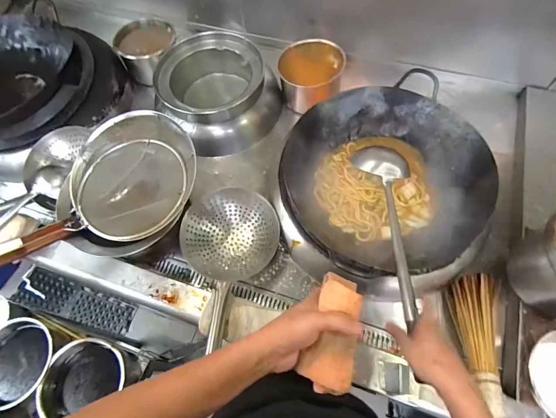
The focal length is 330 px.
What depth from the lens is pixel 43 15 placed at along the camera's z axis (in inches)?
36.03

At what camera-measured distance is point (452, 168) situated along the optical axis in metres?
0.76

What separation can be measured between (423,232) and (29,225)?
92.8 centimetres

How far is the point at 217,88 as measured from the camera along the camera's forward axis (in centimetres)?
104.2

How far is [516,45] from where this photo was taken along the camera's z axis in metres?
0.94

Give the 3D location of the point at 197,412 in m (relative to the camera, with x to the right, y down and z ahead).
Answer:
(-0.087, 0.218, 0.358)

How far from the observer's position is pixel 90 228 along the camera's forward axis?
715mm

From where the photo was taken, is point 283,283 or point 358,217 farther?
point 283,283

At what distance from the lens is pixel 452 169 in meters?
0.77

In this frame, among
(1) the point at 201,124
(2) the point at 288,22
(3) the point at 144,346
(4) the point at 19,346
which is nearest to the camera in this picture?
(4) the point at 19,346

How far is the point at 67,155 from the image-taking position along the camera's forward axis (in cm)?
91.7

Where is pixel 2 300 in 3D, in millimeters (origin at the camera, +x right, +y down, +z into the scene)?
(-594, 197, 718)

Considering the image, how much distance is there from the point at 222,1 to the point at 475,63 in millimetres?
867

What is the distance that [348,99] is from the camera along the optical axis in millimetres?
774

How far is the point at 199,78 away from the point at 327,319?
0.89 metres

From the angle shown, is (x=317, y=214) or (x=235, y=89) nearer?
(x=317, y=214)

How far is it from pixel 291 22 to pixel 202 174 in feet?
1.87

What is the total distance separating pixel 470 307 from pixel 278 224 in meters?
0.45

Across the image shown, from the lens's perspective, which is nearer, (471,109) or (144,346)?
(471,109)

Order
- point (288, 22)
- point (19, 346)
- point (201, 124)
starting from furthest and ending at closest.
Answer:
point (288, 22) → point (201, 124) → point (19, 346)

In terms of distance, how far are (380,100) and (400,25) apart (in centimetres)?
43.2

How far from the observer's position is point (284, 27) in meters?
1.07

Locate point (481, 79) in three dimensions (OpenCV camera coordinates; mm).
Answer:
(628, -398, 1027)
